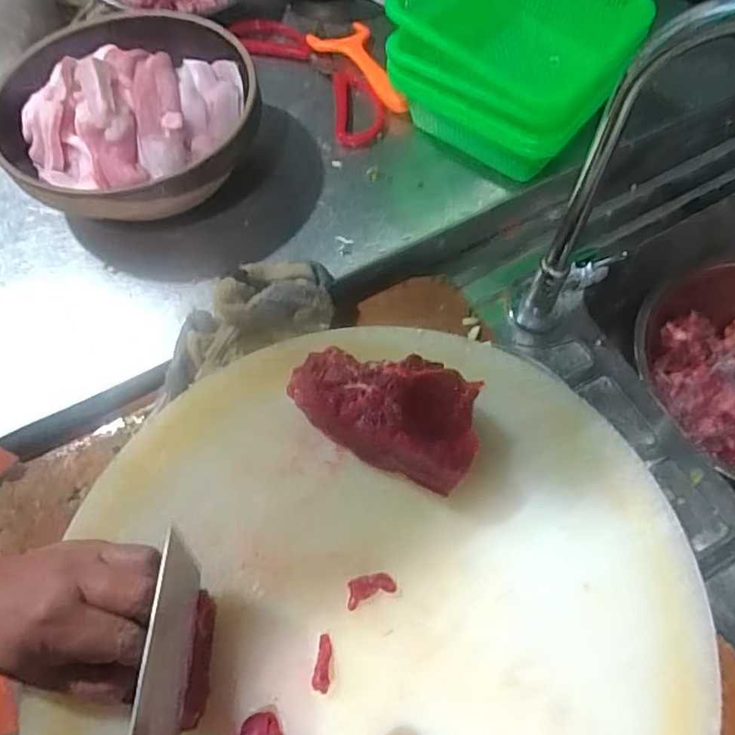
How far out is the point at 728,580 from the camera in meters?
0.422

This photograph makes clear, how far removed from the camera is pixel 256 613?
1.226 ft

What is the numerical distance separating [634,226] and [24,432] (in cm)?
58.8

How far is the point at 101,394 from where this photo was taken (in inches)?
19.13

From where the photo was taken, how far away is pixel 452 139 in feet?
1.796

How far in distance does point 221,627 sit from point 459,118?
437 mm

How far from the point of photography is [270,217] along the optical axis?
1.819 ft

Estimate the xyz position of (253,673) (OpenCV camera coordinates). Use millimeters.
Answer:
(-68, 187, 357)

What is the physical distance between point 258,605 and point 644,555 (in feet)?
0.823

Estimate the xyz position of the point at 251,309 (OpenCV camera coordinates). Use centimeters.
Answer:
(-8.7, -4.4, 46.2)

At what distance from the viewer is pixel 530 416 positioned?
16.43 inches

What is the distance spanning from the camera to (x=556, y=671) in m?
0.342

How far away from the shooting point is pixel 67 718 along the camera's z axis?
349mm

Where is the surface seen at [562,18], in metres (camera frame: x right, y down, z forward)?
(0.186, -0.330, 0.553)

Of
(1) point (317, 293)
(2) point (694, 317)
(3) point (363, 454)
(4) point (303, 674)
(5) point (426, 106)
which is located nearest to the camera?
(4) point (303, 674)

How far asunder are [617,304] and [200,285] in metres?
0.450

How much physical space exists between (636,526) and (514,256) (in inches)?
11.66

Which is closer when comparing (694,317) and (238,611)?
(238,611)

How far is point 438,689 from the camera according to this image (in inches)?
13.59

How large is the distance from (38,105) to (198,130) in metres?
0.129

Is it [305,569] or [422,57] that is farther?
[422,57]

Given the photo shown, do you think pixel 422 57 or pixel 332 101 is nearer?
pixel 422 57

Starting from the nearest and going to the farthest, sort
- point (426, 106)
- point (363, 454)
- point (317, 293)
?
point (363, 454) < point (317, 293) < point (426, 106)
